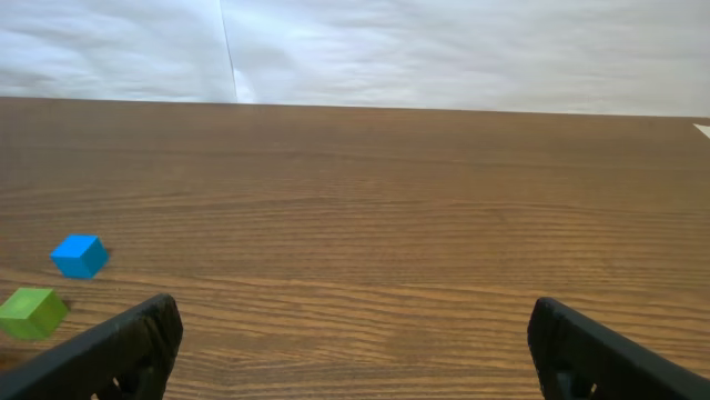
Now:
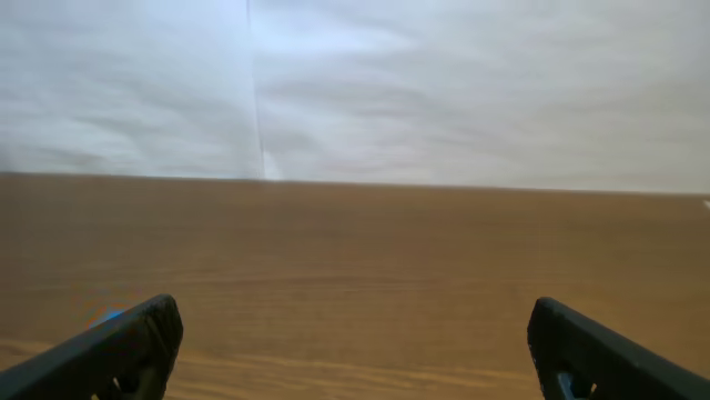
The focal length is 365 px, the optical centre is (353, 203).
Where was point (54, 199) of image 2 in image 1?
[0, 123]
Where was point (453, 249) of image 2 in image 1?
[437, 170]
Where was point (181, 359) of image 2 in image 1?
[149, 281]
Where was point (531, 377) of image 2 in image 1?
[513, 290]
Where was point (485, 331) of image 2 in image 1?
[468, 249]
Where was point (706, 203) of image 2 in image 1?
[696, 126]
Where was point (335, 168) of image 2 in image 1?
[313, 89]
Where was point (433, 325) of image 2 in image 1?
[415, 243]
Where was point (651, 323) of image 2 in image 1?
[633, 239]
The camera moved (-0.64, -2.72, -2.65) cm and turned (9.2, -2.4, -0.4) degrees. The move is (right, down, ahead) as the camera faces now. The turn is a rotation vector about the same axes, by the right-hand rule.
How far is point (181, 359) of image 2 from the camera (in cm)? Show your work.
In image 1: (149, 281)
Lens distortion: small
With the camera's turn undone = (149, 281) rotated by (-9.2, 2.4, 0.4) degrees = (159, 341)
Parallax in x = 159 - 181 = -22 px
Pixels from centre = 159 - 353 = -194 px
Depth = (focal length · move right - pixels from centre · move ahead) / parallax = (365 · (-0.64) - (-194) · (-2.65)) / (-22) = (-233.6 - 514.1) / (-22) = -747.7 / (-22) = 34.0 cm
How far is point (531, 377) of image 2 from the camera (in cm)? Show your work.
In image 1: (513, 290)
Lens distortion: small
With the camera's turn undone = (513, 290) rotated by (-9.2, 2.4, 0.4) degrees = (540, 359)
Parallax in y = 359 - 377 = -18 px
Pixels from centre = 359 - 203 = 156 px
Depth = (focal length · move down - pixels from centre · move ahead) / parallax = (365 · (-2.72) - 156 · (-2.65)) / (-18) = (-992.8 - (-413.4)) / (-18) = -579.4 / (-18) = 32.2 cm
